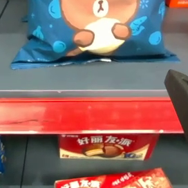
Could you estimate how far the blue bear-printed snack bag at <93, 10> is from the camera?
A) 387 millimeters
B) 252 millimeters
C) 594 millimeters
B
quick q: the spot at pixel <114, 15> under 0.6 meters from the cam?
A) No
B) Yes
B
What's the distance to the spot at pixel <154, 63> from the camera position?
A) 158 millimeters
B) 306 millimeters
B
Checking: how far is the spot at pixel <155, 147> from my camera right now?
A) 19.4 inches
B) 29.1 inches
B
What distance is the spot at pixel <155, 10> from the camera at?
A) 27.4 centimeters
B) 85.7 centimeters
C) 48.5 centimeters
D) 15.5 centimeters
A
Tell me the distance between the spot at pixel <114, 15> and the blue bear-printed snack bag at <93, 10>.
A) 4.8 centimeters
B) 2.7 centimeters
B
